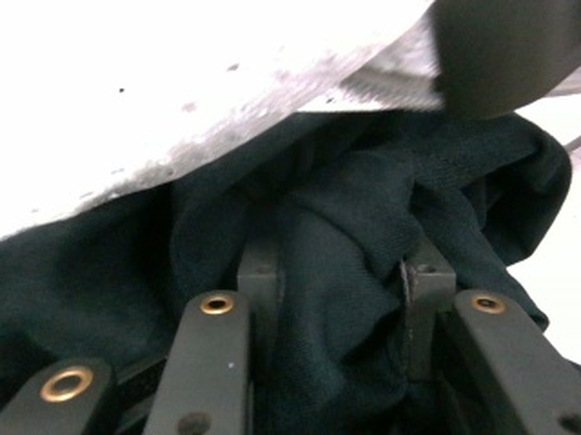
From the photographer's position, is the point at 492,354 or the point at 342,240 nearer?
the point at 492,354

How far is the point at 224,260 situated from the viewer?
88 mm

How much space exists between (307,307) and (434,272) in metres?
0.026

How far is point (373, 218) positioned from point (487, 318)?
1.16 inches

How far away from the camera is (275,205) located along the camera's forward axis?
93 mm

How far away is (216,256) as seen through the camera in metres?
0.088

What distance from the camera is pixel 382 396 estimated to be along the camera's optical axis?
78 millimetres

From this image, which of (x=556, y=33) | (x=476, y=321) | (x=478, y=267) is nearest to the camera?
(x=556, y=33)

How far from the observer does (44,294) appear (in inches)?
3.36

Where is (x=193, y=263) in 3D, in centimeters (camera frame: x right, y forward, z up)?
(-2.1, 8.6, -1.0)

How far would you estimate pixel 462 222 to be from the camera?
95mm

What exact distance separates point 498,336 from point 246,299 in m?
0.044

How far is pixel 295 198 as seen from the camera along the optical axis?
9.1 cm

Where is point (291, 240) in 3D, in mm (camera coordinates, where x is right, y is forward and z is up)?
(0, 88, -5)

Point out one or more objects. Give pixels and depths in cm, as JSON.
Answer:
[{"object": "dark garment", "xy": [344, 209], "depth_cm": 8.7}]

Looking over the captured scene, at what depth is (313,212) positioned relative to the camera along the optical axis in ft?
0.292

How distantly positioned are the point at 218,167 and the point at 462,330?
56 millimetres

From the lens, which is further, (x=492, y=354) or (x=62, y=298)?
(x=62, y=298)
